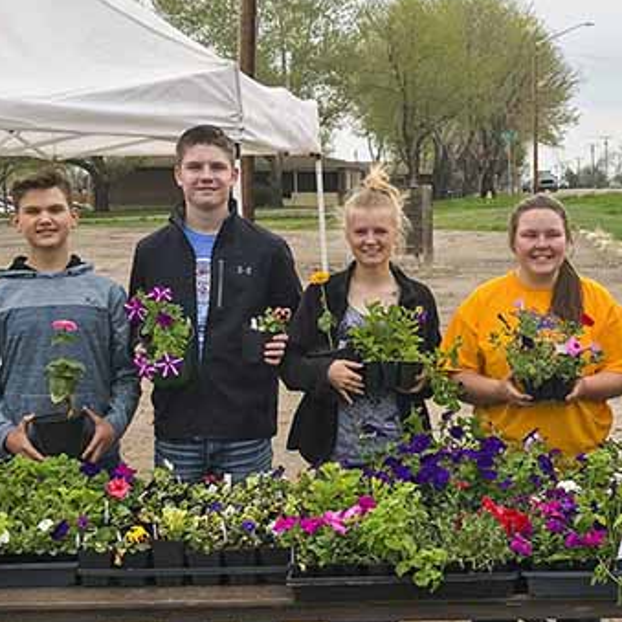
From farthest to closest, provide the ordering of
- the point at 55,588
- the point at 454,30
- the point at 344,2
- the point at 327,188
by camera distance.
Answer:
the point at 327,188, the point at 454,30, the point at 344,2, the point at 55,588

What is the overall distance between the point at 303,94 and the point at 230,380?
1555 inches

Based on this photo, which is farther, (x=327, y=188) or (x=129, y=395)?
(x=327, y=188)

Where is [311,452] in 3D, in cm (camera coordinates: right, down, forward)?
(0, 46, 378)

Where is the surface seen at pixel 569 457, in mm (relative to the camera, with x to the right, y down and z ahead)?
(828, 469, 3610)

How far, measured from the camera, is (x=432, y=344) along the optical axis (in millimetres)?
3620

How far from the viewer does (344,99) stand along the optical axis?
44.1 metres

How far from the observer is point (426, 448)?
3364mm

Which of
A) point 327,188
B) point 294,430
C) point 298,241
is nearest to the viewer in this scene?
point 294,430

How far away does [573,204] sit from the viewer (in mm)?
51809

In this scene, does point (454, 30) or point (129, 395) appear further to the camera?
point (454, 30)

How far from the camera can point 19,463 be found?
3.45 metres

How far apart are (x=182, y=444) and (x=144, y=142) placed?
12.4 feet

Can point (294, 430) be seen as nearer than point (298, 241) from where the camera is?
Yes

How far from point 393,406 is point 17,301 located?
1247mm

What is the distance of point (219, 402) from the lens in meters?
3.85

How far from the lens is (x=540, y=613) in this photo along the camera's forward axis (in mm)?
2800

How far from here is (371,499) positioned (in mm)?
3027

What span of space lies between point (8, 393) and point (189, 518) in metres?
0.98

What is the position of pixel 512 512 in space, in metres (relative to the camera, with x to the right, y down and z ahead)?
(0.52, 0.53, 2.94)

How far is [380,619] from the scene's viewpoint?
2.86 m

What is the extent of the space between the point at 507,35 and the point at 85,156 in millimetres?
49380

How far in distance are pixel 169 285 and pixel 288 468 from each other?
3.95m
